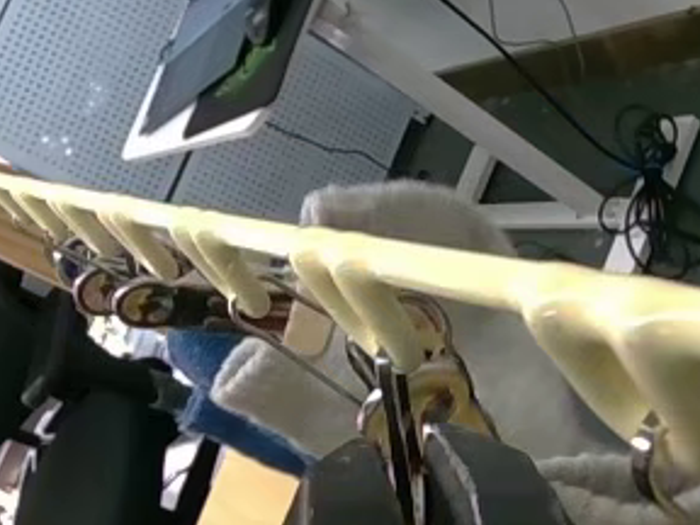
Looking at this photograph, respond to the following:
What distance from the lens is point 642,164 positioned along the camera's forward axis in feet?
4.265

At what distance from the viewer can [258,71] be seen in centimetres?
111.8

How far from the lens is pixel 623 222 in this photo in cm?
131.1

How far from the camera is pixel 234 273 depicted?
0.134 m

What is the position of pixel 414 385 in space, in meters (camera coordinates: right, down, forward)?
(0.007, 0.014, 0.103)

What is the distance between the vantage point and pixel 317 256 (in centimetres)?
10.3

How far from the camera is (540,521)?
0.074 meters

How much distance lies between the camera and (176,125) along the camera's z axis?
4.260ft

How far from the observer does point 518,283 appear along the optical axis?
0.085 metres

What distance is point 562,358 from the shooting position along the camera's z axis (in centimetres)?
8.7
